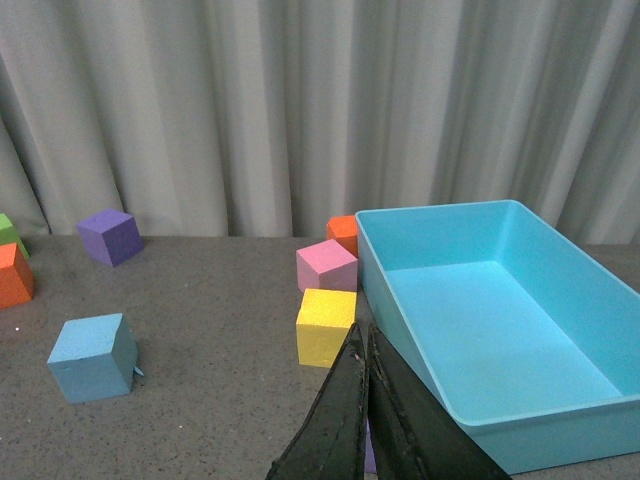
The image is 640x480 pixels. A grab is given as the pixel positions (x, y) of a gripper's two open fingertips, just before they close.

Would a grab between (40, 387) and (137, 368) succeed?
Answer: Yes

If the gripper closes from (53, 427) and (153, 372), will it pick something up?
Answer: No

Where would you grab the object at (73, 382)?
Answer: [[47, 380], [131, 328]]

